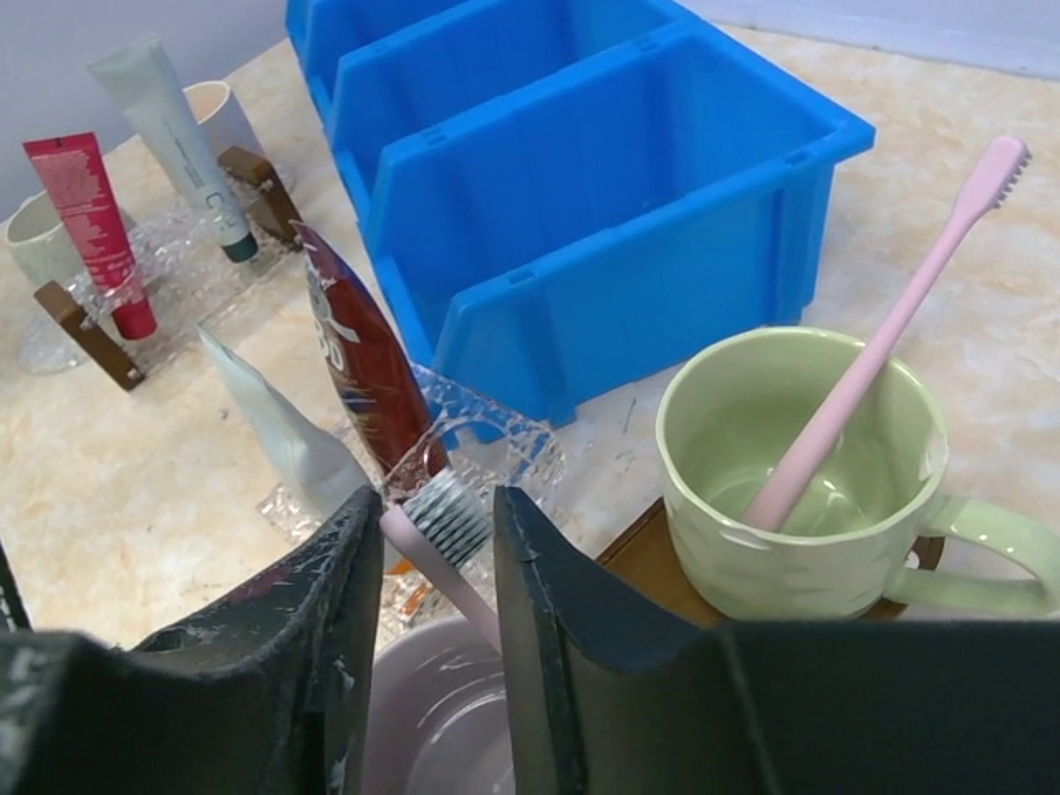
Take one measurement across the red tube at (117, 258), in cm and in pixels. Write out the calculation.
Actual size ≈ 14.5 cm
Edge pixels: (57, 137), (153, 330)
Apparent size = sqrt((153 - 57)^2 + (330 - 137)^2) = 216 px
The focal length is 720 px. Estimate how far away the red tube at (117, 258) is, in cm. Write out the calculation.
Depth = focal length * actual size / apparent size = 720 * 14.5 / 216 = 48.3 cm
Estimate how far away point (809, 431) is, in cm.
25.2
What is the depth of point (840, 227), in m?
0.437
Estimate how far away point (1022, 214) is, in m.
0.403
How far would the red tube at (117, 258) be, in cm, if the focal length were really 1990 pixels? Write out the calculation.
Depth = focal length * actual size / apparent size = 1990 * 14.5 / 216 = 133.6 cm
